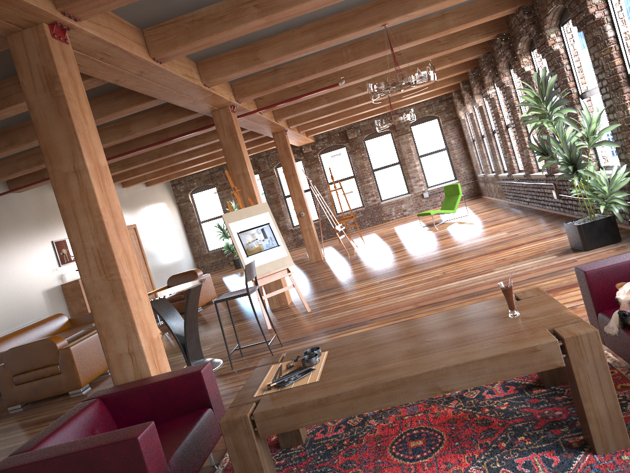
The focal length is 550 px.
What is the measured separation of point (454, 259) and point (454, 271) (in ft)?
2.80

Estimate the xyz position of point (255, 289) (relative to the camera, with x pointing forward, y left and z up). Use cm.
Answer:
(562, 62, -80)

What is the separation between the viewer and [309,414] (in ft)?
8.22

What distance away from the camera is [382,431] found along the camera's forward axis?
125 inches

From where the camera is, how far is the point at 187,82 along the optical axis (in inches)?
242

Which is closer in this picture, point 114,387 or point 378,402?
point 378,402

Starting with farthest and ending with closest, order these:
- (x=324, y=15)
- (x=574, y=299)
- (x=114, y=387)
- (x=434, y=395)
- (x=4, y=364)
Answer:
(x=4, y=364) → (x=324, y=15) → (x=574, y=299) → (x=114, y=387) → (x=434, y=395)

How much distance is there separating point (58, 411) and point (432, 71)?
5560 mm

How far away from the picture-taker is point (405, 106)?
49.3ft

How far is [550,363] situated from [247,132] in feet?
31.2

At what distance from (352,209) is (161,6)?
12943mm

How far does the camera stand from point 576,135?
5.88 m

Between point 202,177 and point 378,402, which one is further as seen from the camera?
point 202,177

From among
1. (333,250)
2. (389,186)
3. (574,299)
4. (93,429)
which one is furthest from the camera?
(389,186)

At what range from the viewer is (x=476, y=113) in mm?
14482

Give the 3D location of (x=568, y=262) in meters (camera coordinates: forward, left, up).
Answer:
(5.79, -2.69, -0.55)

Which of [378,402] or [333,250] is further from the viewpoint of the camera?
[333,250]

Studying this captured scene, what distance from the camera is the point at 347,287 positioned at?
8.17 m

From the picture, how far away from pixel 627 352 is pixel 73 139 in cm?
355

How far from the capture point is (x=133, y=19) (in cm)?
480

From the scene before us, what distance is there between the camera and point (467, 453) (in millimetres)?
2669

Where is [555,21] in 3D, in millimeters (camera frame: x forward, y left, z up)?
(7185, -3175, 2495)

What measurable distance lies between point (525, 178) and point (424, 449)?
886 centimetres
